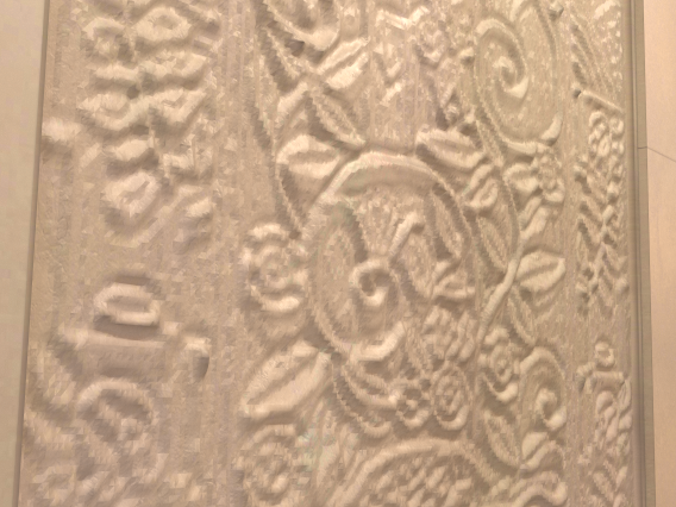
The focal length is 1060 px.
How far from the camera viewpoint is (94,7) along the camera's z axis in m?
0.82

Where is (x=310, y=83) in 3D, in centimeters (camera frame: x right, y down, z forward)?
(-3, -16, 102)

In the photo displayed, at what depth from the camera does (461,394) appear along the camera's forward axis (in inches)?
46.7

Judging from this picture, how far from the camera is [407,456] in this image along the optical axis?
1.09 m

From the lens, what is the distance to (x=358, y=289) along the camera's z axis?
105 centimetres

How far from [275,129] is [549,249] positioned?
536mm

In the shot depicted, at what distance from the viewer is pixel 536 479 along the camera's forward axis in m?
1.30

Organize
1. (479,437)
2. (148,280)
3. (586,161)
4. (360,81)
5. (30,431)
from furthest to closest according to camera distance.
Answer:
(586,161) → (479,437) → (360,81) → (148,280) → (30,431)

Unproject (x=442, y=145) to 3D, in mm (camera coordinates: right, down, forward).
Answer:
(118, -122, 1191)

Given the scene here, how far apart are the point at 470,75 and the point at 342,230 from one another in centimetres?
32

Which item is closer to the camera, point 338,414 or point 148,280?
point 148,280

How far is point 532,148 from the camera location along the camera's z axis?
53.3 inches

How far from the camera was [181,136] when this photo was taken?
88 centimetres

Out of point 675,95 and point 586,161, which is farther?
point 675,95

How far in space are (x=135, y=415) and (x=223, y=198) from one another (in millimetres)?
202

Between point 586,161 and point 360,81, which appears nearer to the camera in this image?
point 360,81

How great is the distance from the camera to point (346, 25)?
3.51ft

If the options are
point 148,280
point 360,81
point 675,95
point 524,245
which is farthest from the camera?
point 675,95

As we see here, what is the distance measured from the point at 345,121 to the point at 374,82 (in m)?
0.07

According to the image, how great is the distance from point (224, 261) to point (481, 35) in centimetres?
53

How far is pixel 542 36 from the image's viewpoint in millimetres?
1403

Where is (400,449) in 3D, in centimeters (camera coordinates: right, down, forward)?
(6, 20, 109)

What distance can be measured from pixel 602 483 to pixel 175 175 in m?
0.85
